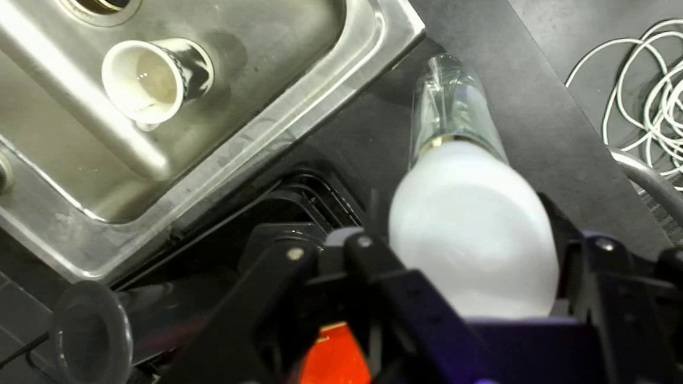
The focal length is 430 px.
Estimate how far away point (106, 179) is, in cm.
49.5
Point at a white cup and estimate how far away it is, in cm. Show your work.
Location: (156, 73)
Opposite edges: (112, 102), (196, 44)
Span in pixels = sqrt((196 - 112)**2 + (102 - 44)**2) = 102 px
Physical span ~ 10.9 cm
Depth = focal length * physical span / span in pixels = 430 * 10.9 / 102 = 46.0 cm
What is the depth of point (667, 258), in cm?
11.6
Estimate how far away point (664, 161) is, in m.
1.242
